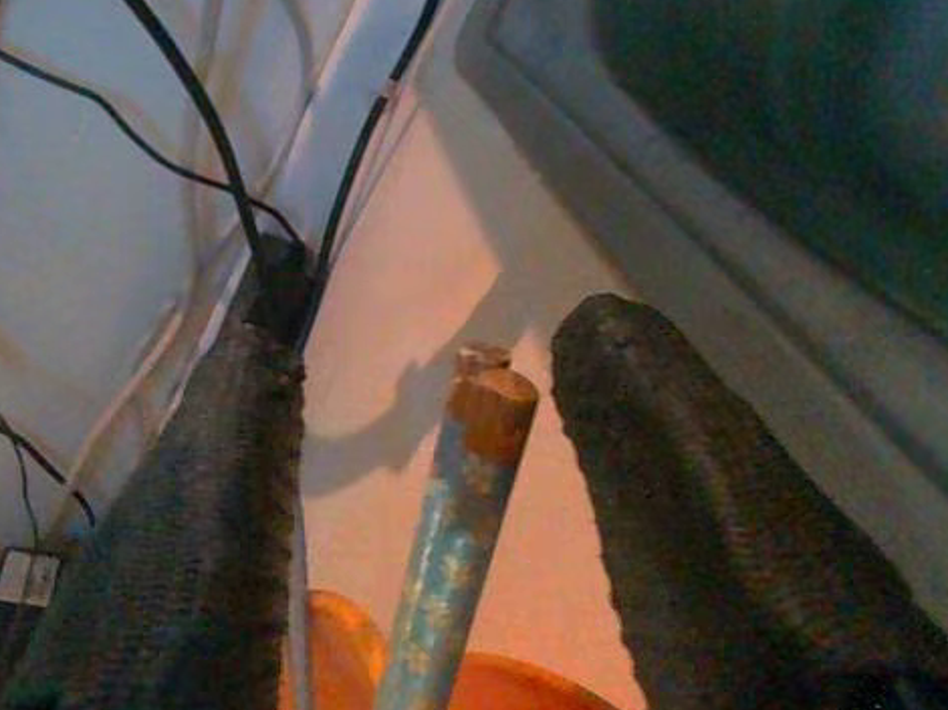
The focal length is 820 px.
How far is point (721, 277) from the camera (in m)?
0.181
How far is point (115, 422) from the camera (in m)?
0.520
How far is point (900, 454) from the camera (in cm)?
13.0
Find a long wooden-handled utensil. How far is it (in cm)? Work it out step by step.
Location: (446, 587)
Edges: (409, 563), (485, 582)
Size in pixels = sqrt((485 - 409)^2 + (582 - 563)^2) = 78 px
Actual size ≈ 1.0 cm
Distance = focal length * actual size / size in pixels = 820 * 1.0 / 78 = 10.5 cm
